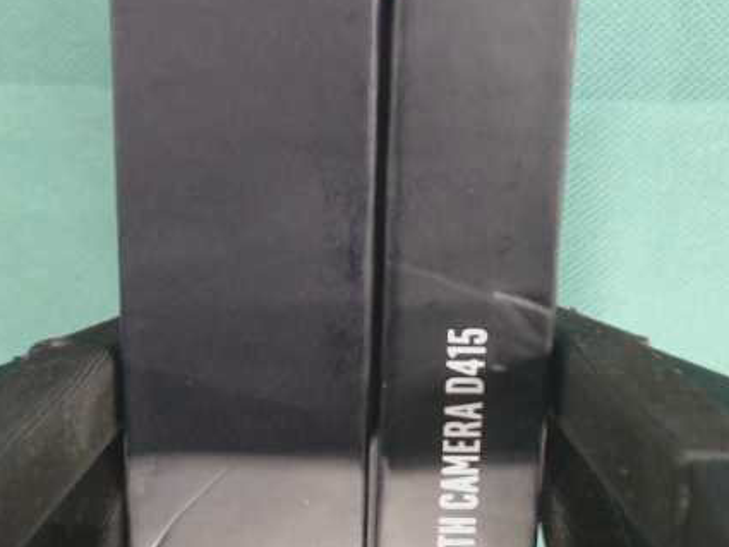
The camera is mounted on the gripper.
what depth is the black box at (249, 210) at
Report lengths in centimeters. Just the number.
11.5
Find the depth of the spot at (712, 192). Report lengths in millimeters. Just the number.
242
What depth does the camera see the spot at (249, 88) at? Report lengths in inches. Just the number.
4.3
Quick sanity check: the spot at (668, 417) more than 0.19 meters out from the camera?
no
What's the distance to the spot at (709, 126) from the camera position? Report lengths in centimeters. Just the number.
23.8
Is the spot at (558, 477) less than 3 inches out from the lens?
no
